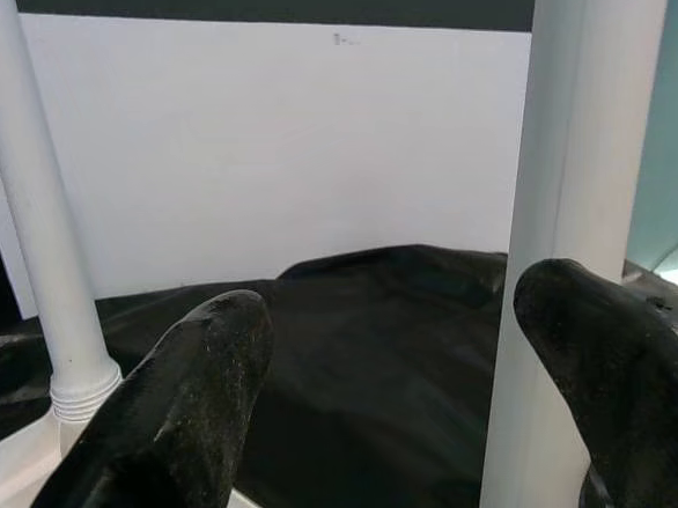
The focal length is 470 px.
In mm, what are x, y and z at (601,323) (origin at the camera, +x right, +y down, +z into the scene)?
(44, 12, 76)

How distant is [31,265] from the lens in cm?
30.2

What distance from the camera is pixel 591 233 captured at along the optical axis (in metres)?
0.144

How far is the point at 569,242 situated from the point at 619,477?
3.55 inches

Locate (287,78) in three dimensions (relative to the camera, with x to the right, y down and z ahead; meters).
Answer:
(-0.059, -0.200, 0.532)

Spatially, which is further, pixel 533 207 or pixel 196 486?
pixel 533 207

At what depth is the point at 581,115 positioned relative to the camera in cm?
13.7

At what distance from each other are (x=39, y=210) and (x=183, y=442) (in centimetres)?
28.5

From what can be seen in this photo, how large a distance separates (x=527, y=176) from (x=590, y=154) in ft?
0.069

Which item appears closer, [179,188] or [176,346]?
[176,346]

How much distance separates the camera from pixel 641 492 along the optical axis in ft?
0.214

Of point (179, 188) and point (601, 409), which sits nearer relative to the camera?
point (601, 409)

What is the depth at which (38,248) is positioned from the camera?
0.975 ft

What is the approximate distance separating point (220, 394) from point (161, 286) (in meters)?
0.526

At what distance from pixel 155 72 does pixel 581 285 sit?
1.619 feet

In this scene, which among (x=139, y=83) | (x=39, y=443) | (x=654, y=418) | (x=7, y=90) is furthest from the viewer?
(x=139, y=83)

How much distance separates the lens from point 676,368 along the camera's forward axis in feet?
0.200

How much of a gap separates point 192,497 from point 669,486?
64 millimetres

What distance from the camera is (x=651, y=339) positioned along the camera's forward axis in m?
0.066

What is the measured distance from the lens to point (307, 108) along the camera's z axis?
0.554 metres

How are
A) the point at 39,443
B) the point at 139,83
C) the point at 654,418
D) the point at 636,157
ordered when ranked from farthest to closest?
1. the point at 139,83
2. the point at 39,443
3. the point at 636,157
4. the point at 654,418

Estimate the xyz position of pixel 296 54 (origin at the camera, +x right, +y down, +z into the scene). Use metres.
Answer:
(-0.048, -0.225, 0.527)

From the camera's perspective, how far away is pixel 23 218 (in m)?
0.292
